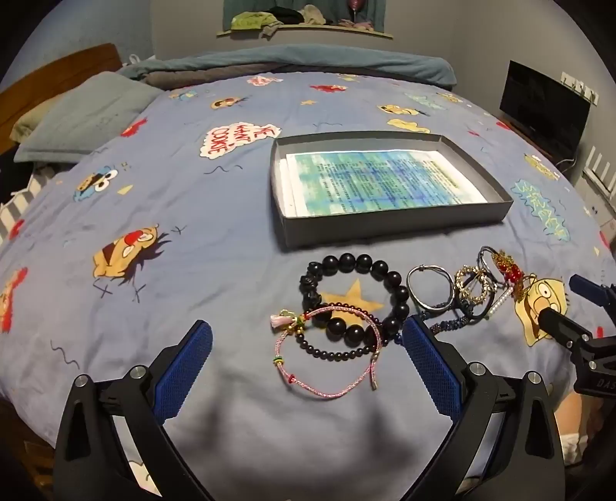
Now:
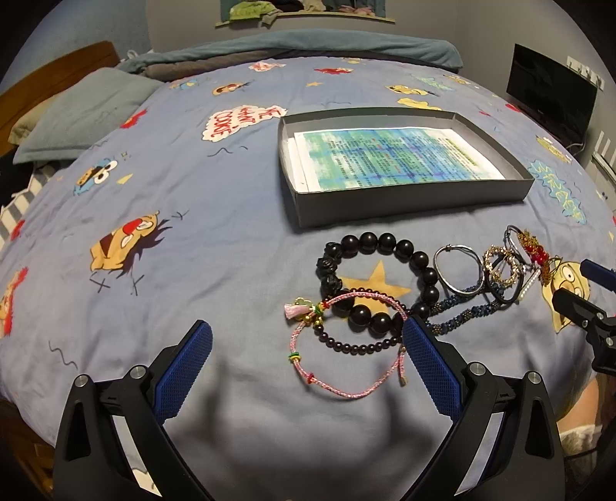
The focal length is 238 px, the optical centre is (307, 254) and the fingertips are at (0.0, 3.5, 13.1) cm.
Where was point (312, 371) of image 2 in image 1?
[293, 373]
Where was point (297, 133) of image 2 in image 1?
[289, 154]
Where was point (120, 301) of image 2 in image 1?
[122, 307]
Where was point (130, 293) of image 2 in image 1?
[131, 300]
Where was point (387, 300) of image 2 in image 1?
[361, 313]
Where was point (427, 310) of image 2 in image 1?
[397, 323]
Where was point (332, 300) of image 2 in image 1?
[312, 312]
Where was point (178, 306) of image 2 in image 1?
[177, 315]
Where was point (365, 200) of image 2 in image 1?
[346, 224]
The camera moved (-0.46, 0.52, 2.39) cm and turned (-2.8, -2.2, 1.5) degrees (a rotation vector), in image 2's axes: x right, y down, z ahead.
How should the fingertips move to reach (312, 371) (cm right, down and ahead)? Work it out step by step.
Match in image 1: (293, 373)
Lens distortion: too large to triangulate
Estimated depth ≈ 13.6 cm
Right of the camera ≈ 0.3 cm
Down from the camera ≈ 7.3 cm
From the fingertips = (right, down, depth) - fingertips = (0.3, 7.3, 13.6) - (0.0, 3.5, 13.1) = (0.3, 3.8, 0.5) cm
Between the fingers? no
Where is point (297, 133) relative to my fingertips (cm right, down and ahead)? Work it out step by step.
Match in image 1: (289, 154)
Lens distortion: small
With the camera's turn undone = (289, 154) rotated by (2.8, 2.2, -1.5) degrees = (295, 141)
Disparity in y = 141 - 133 = 8 px, too small to triangulate
Estimated depth ≈ 30.3 cm
Right of the camera ≈ -1.4 cm
Down from the camera ≈ -17.1 cm
From the fingertips = (right, down, depth) - fingertips = (-1.4, -17.1, 30.3) - (0.0, 3.5, 13.1) = (-1.4, -20.6, 17.2) cm
Between the fingers? no
